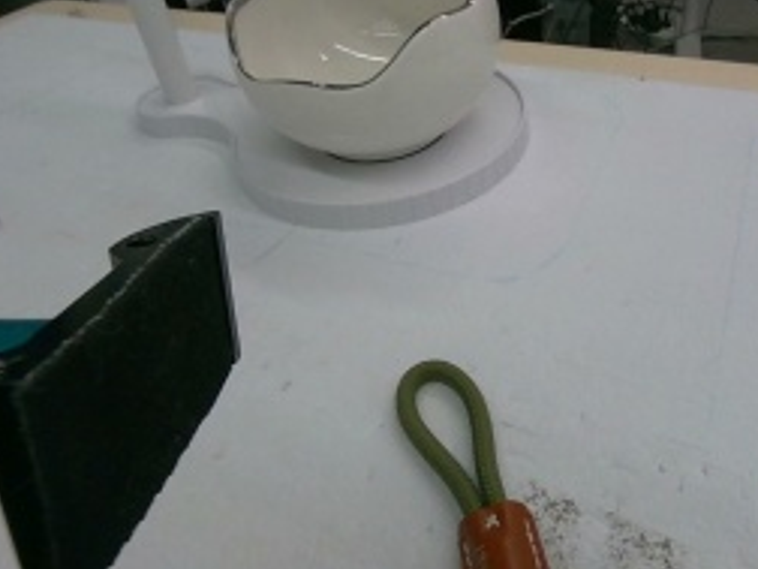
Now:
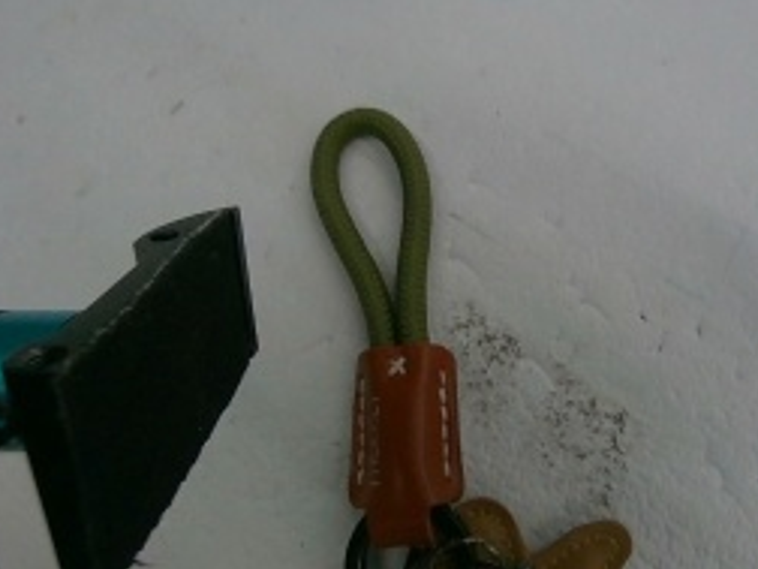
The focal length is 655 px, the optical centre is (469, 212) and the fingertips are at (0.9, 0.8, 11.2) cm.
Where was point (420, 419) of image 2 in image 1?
[516, 556]
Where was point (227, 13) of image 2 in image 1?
[315, 320]
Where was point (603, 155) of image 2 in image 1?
[601, 367]
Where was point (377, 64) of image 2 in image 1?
[429, 336]
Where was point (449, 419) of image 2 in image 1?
[540, 554]
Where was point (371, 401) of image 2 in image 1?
[476, 552]
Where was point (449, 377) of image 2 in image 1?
[532, 525]
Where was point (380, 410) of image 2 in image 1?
[486, 554]
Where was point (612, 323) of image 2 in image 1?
[640, 478]
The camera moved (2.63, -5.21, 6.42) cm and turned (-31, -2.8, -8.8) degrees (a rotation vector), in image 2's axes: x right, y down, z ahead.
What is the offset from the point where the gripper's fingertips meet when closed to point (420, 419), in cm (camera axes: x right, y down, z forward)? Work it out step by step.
In image 1: (516, 556)
Lens distortion: small
Without the rotation = (516, 556) rotated by (31, 2.8, 8.8) degrees = (520, 181)
Shift in y = 181 − 419 = -238 px
Pixels from centre = 181 − 212 = -31 px
Depth = (focal length × move down − pixels from centre × move ahead) / shift = (655 × (-5.21) − (-31) × 6.42) / (-238) = (-3412.55 − (-199.02)) / (-238) = -3213.53 / (-238) = 13.5 cm
Right of the camera = (x − centre x) × depth / focal length = (420 − 469) × 13.5 / 655 = -1.0 cm
Down from the camera = (y − centre y) × depth / focal length = (419 − 212) × 13.5 / 655 = 4.3 cm
From the fingertips = (right, down, depth) − fingertips = (-1.0, 4.3, 13.5) − (0.9, 0.8, 11.2) = (-1.9, 3.5, 2.3) cm
If I closed now, would that point be between the fingertips? no
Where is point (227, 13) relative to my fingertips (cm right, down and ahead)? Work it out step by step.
In image 1: (315, 320)
Lens distortion: small
Without the rotation = (315, 320) rotated by (31, 2.8, 8.8) degrees = (353, -71)
Shift in x = 353 − 227 = 126 px
Pixels from centre = 353 − 469 = -116 px
Depth = (focal length × move right − pixels from centre × move ahead) / shift = (655 × 2.63 − (-116) × 6.42) / 126 = (1722.65 − (-744.72)) / 126 = 2467.37 / 126 = 19.6 cm
Right of the camera = (x − centre x) × depth / focal length = (227 − 469) × 19.6 / 655 = -7.2 cm
Down from the camera = (y − centre y) × depth / focal length = (13 − 212) × 19.6 / 655 = -6.0 cm
From the fingertips = (right, down, depth) − fingertips = (-7.2, -6.0, 19.6) − (0.9, 0.8, 11.2) = (-8.1, -6.8, 8.4) cm
If I closed now, would that point be between the fingertips? no
